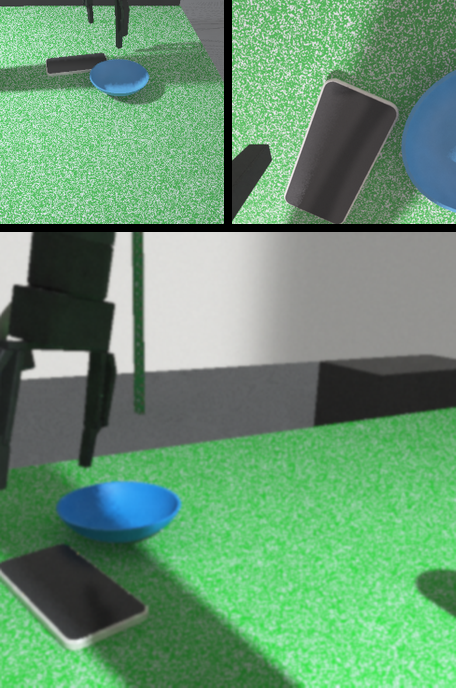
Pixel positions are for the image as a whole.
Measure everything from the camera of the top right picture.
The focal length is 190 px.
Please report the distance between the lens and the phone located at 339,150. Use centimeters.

approximately 18.2 cm

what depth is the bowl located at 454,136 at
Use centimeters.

approximately 16.1 cm

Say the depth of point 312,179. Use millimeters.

approximately 198 mm

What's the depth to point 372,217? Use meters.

approximately 0.207 m

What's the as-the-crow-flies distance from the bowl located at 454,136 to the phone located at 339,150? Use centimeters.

approximately 10.5 cm

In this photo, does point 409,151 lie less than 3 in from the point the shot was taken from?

no

